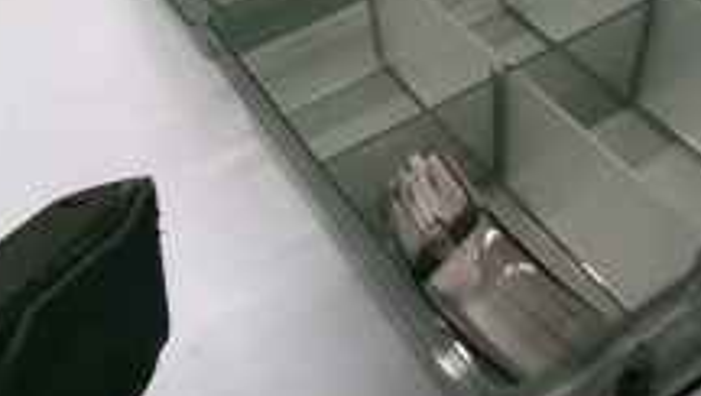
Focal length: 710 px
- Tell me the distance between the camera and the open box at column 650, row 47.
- approximately 178 mm
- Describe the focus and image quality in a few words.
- Soft, slightly blurry, low resolution
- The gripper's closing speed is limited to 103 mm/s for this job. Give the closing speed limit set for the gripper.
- The gripper's closing speed is limited to 103 mm/s.
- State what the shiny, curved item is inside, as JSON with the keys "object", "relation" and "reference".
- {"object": "shiny curved item", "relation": "in", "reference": "compartment of the translucent divided box"}
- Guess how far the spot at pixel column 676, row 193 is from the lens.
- approximately 177 mm
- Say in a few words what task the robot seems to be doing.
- Picking from or placing into an organizer
